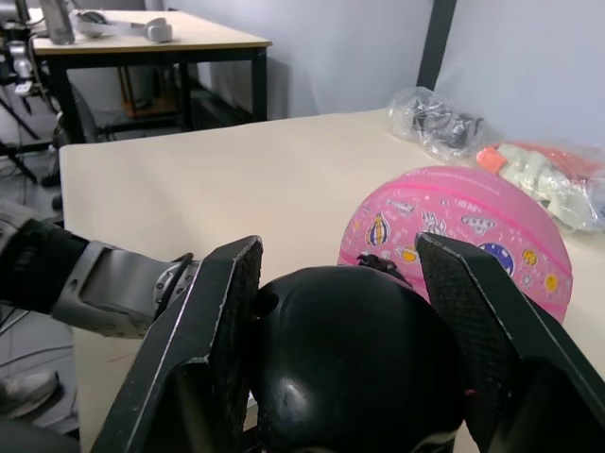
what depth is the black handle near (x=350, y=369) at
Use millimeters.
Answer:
64
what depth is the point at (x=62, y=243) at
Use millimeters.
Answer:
260
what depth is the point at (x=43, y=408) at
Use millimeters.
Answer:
947
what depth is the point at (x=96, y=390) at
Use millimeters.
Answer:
286
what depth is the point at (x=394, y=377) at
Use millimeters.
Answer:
64
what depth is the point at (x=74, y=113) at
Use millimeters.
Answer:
1273
